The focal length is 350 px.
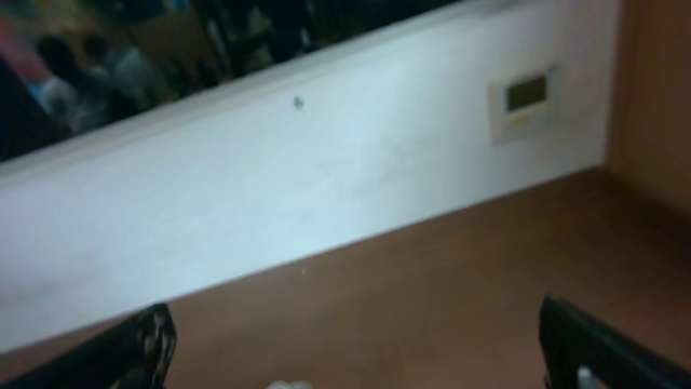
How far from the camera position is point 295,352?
0.582 m

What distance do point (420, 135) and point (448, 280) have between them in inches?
10.59

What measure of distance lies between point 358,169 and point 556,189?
417 millimetres

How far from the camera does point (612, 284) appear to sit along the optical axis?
52.2 cm

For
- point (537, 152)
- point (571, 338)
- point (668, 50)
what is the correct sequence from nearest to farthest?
point (571, 338), point (668, 50), point (537, 152)

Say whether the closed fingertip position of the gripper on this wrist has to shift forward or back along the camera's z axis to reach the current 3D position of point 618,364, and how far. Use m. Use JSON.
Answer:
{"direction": "back", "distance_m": 0.028}

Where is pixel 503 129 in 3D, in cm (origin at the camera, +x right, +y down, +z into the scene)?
(30.9, -12.3, 66.8)

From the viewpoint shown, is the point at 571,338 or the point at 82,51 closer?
the point at 571,338

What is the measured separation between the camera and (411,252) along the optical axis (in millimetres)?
695

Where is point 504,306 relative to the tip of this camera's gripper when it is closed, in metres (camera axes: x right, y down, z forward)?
(0.253, 0.141, 0.448)

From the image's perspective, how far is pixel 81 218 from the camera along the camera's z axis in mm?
677

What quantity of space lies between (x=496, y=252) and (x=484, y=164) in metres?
0.181

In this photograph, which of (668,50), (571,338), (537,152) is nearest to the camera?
(571,338)

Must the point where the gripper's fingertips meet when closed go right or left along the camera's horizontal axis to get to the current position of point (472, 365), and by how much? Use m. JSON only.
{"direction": "right", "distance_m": 0.181}

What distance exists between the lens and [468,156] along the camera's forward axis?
2.280 ft

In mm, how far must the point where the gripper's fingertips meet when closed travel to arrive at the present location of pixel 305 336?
554

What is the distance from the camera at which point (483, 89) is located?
24.58 inches

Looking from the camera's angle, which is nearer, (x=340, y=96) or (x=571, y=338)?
(x=571, y=338)

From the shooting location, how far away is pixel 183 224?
2.334 feet

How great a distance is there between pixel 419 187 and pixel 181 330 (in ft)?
1.840

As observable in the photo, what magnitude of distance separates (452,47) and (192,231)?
60.7cm

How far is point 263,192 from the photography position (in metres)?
0.698

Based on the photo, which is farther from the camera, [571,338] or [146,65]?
[146,65]

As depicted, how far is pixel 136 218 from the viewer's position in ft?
2.272

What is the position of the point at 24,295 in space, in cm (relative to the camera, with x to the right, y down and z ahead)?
(-67.8, 21.8, 74.0)

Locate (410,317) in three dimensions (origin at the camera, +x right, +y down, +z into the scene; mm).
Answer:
(113, 204, 576)

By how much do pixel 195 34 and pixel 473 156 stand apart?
1.797 feet
